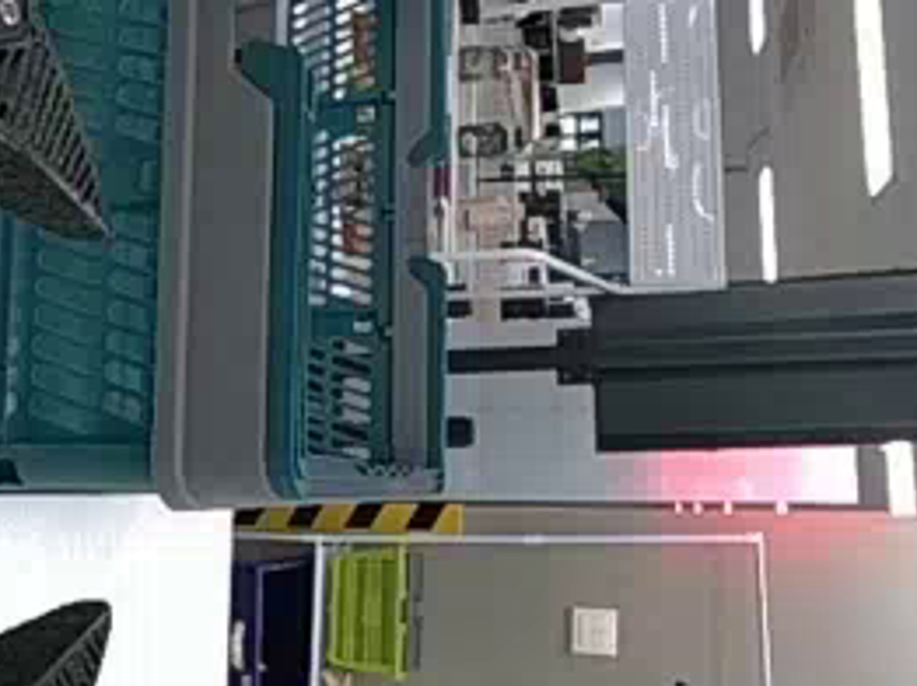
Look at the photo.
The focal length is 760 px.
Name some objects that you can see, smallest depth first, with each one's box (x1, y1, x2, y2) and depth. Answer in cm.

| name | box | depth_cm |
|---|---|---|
| teal plastic crate | [242, 0, 448, 500] | 59.6 |
| white perforated panel | [626, 0, 728, 290] | 164.3 |
| green plastic crate | [329, 546, 410, 679] | 196.8 |

